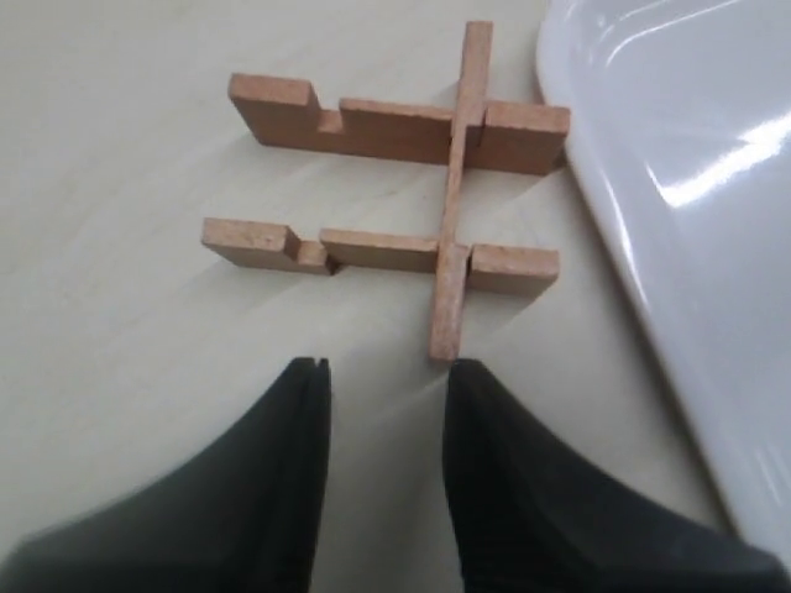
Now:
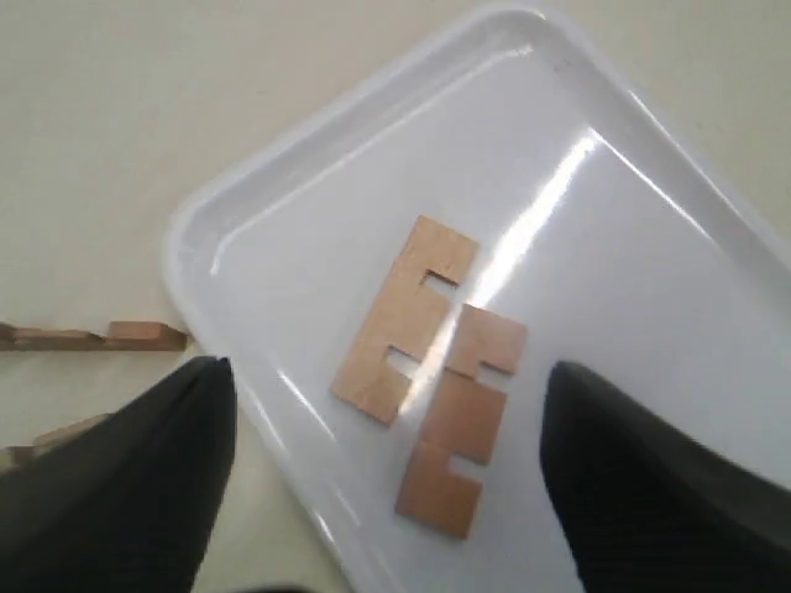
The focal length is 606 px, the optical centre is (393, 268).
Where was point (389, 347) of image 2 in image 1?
out of view
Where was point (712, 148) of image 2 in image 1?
out of view
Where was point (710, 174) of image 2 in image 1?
out of view
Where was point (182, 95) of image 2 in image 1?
out of view
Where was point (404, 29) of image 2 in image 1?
out of view
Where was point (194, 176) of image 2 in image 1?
out of view
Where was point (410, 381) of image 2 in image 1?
out of view
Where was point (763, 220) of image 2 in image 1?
out of view
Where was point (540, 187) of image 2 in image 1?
out of view
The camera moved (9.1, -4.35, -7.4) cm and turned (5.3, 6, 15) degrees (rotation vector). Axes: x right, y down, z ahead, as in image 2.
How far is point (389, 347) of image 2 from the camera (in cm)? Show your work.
Match in image 1: out of view, so can't triangulate
Estimated depth ≈ 22.4 cm
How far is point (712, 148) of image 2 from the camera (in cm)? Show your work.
Match in image 1: out of view, so can't triangulate
Estimated depth ≈ 24.0 cm
